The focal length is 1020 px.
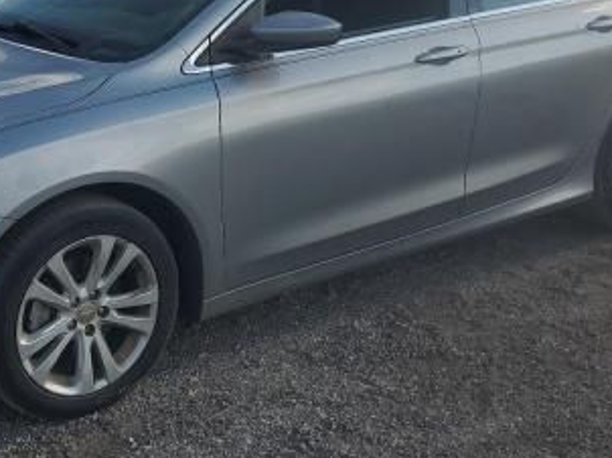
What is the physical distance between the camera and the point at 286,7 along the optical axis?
353cm

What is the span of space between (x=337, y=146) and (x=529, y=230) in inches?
70.7

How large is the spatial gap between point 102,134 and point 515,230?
265cm

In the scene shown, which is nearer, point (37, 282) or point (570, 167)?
point (37, 282)

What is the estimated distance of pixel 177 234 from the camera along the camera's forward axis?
330 cm

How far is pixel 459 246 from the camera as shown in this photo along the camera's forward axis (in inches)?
190

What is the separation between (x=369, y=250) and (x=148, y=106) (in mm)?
1144

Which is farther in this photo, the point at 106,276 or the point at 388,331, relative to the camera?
the point at 388,331

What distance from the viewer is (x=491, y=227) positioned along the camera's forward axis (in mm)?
4333

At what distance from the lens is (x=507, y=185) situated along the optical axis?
4309 mm

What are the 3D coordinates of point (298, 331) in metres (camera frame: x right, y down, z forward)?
(-0.03, 0.38, 3.90)

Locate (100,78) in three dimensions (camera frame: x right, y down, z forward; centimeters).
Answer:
(-64, -47, 311)

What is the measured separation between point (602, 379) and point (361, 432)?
952 mm

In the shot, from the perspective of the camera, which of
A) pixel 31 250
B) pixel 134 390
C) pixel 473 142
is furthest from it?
pixel 473 142

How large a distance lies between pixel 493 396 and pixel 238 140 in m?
1.20

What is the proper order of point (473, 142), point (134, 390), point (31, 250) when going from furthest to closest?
point (473, 142), point (134, 390), point (31, 250)

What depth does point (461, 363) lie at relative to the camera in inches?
147

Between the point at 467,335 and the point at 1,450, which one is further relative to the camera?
the point at 467,335

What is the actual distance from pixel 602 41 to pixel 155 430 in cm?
264

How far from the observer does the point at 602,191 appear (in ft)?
15.8

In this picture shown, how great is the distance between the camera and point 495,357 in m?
3.80

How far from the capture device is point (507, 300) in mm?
4272

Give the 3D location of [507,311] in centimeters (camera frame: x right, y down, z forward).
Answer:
(79, 32, 418)
